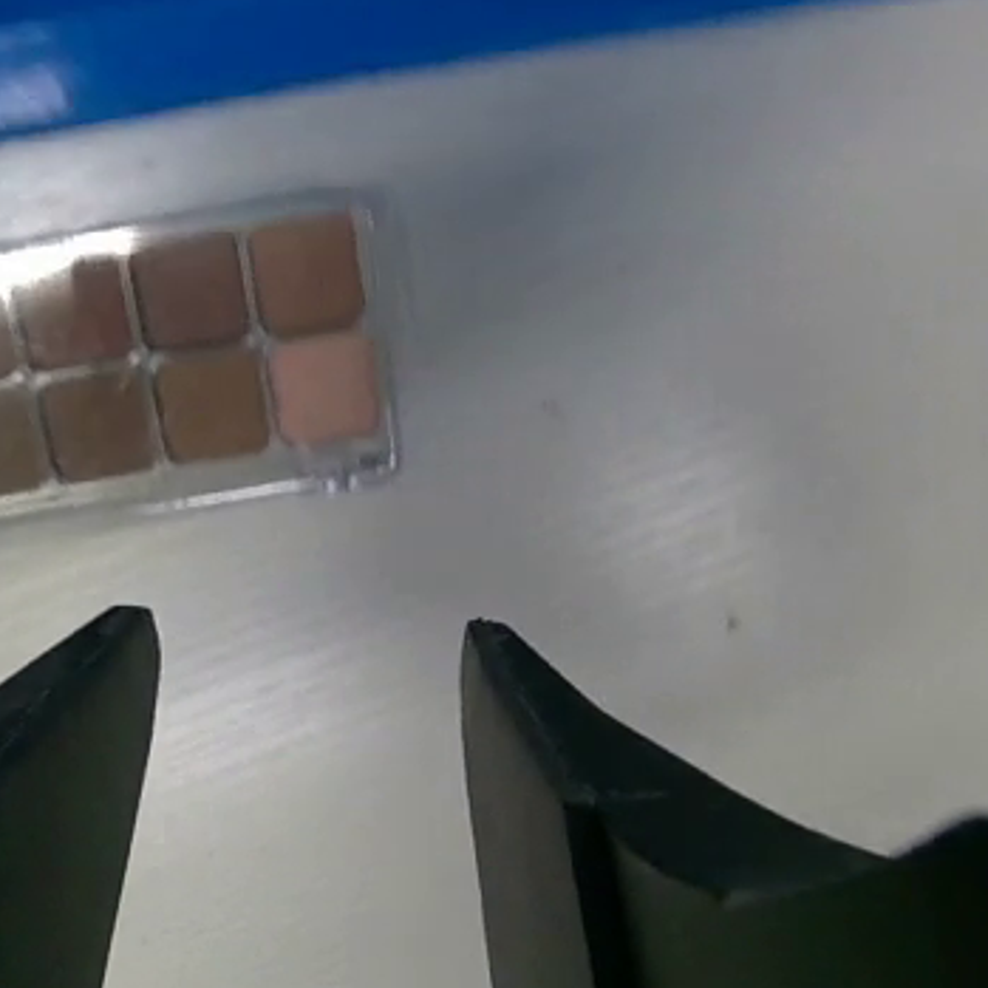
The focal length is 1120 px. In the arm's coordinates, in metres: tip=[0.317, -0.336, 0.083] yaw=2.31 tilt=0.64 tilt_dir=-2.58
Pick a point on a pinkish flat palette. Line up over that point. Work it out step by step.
Pinkish flat palette: at (21, 392)
Going straight down, the gripper lands at: (272, 518)
Offset right in the image ≈ -0.045 m
Offset up in the image ≈ 0.025 m
Image right, in the arm's axes = (cos(yaw), sin(yaw)) = (cos(2.31), sin(2.31)) = (-0.674, 0.739)
Image up, in the arm's axes = (-sin(yaw), cos(yaw)) = (-0.739, -0.674)
Move = offset right × image right + offset up × image up = -0.045 × (-0.674, 0.739) + 0.025 × (-0.739, -0.674) = (0.012, -0.050) m
Target = tip + move = (0.317, -0.336) + (0.012, -0.050) = (0.329, -0.386) m
Distance to move = √(0.012² + (-0.050)²) = 0.051 m
Lined up before the move (within 0.02 m)? 0.051 ≥ 0.02, so no
